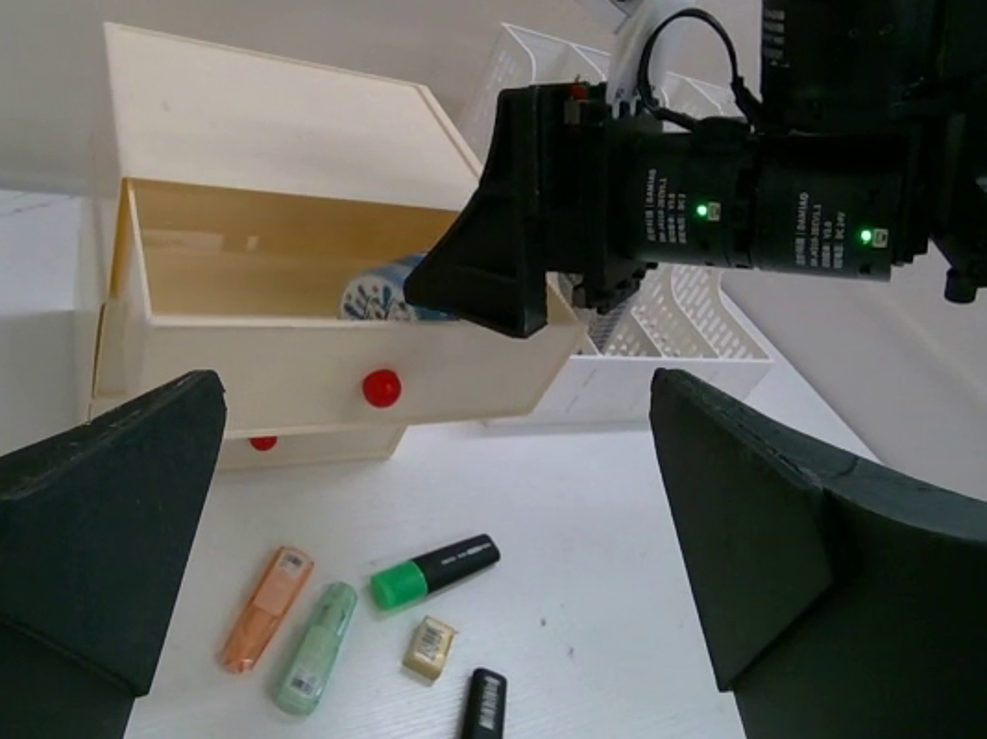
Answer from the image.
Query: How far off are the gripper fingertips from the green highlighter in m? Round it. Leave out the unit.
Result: 0.34
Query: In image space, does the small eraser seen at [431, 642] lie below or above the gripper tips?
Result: below
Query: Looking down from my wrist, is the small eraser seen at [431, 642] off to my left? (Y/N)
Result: Y
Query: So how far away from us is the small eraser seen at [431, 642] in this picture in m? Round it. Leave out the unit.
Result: 0.46
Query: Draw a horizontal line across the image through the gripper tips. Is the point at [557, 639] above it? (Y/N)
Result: N
